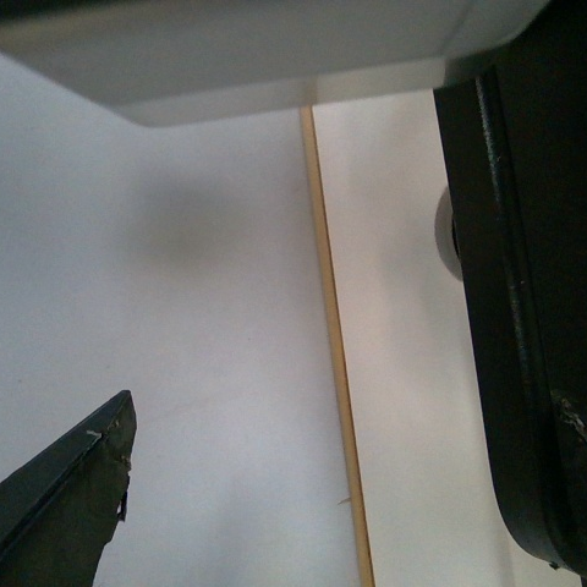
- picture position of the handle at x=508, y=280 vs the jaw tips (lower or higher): higher
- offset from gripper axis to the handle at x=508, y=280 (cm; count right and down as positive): (3.5, -2.6)
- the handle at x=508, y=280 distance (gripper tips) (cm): 4.4
